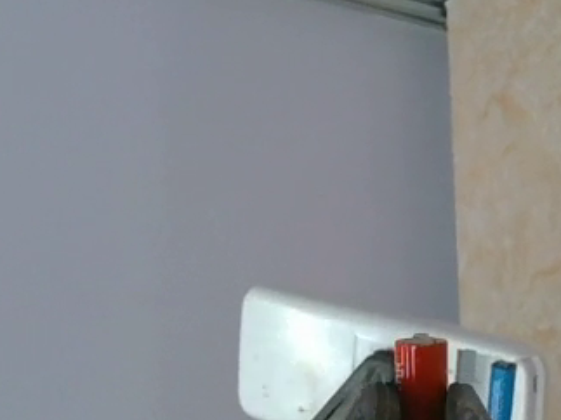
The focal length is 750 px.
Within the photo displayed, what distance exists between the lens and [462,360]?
221mm

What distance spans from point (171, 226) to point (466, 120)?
0.994 ft

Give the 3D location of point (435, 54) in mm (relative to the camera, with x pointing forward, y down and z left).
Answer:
(871, -178, -179)

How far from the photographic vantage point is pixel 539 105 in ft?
2.070

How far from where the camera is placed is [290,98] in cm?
79.8

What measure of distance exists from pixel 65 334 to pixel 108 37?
0.907ft

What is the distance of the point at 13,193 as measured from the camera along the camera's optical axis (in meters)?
0.693

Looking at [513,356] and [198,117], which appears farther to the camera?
[198,117]

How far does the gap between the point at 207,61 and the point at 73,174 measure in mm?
172

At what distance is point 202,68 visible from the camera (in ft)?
2.554

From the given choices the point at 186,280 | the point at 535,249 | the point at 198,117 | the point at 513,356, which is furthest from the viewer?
the point at 198,117

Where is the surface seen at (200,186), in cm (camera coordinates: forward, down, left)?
(74.3, -2.0, 7.0)

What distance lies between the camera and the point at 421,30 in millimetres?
874

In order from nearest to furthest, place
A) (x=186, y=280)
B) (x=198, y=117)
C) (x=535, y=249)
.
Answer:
(x=535, y=249), (x=186, y=280), (x=198, y=117)

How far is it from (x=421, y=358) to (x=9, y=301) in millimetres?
585

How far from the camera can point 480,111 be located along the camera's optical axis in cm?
72.7

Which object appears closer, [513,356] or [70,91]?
[513,356]

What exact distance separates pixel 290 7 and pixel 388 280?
11.92 inches

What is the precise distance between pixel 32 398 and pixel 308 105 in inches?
14.98

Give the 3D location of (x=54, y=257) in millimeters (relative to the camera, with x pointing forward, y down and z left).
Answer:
(687, 43, 185)

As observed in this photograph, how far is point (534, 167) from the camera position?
627mm

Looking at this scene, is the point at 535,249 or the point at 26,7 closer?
the point at 535,249

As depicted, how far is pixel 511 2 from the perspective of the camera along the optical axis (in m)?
0.696
